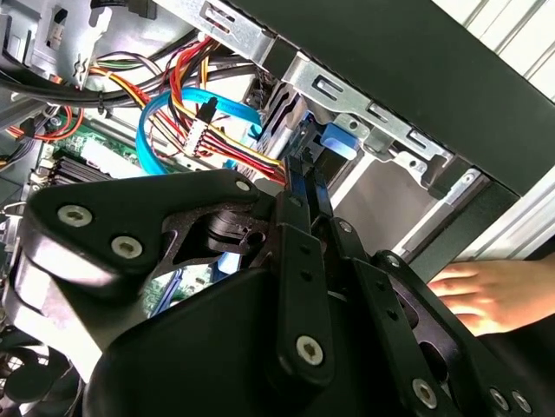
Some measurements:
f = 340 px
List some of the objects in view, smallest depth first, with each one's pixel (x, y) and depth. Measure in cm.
- red and yellow wires: [215, 141]; 14.8 cm
- black cable: [31, 76]; 20.1 cm
- black cable: [214, 60]; 21.1 cm
- black cable: [55, 94]; 21.5 cm
- black cable: [150, 85]; 23.2 cm
- red and yellow wires: [65, 131]; 27.9 cm
- green circuit board: [74, 145]; 29.5 cm
- black cooling fan: [36, 380]; 31.6 cm
- blue flat cable: [175, 281]; 38.0 cm
- green circuit board: [194, 279]; 38.1 cm

